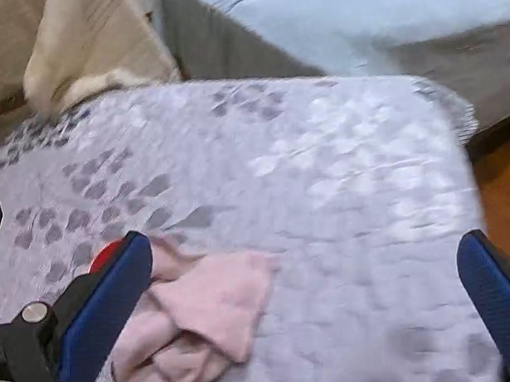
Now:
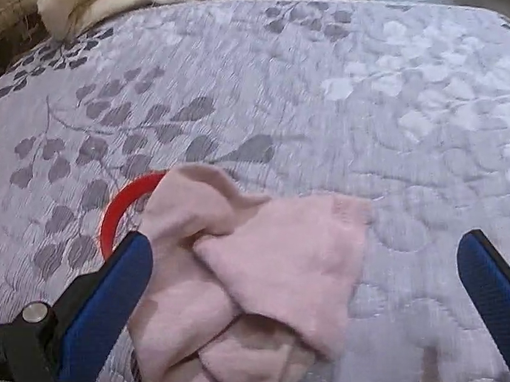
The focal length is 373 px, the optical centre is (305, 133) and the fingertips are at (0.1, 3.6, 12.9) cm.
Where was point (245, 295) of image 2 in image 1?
[178, 317]
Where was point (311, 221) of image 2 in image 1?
[230, 270]
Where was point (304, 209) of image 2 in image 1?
[227, 261]
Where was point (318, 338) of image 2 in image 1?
[226, 346]
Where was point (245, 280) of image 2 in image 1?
[179, 308]
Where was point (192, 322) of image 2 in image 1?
[146, 335]
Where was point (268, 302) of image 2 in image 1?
[194, 322]
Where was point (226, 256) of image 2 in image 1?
[170, 294]
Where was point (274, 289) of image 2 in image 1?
[199, 314]
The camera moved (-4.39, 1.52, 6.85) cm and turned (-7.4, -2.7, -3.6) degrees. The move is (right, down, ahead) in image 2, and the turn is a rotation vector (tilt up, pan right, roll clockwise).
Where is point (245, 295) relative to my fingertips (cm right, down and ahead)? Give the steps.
Same point in image 1: (178, 317)
Lens distortion: too large to triangulate
Depth ≈ 12.0 cm
Right of the camera ≈ -2.1 cm
Down from the camera ≈ 5.6 cm
From the fingertips = (right, down, depth) - fingertips = (-2.1, 5.6, 12.0) - (0.1, 3.6, 12.9) = (-2.2, 2.0, -0.9) cm
If I closed now, would that point be between the fingertips? maybe
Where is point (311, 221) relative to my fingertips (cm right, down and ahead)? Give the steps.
Same point in image 1: (230, 270)
Lens distortion: too large to triangulate
Depth ≈ 16.3 cm
Right of the camera = (x - centre x) · depth / focal length = (311 - 305) · 16.3 / 373 = 0.3 cm
Down from the camera = (y - centre y) · depth / focal length = (221 - 133) · 16.3 / 373 = 3.8 cm
From the fingertips = (right, down, depth) - fingertips = (0.3, 3.8, 16.3) - (0.1, 3.6, 12.9) = (0.2, 0.2, 3.4) cm
If I closed now, would that point be between the fingertips? no
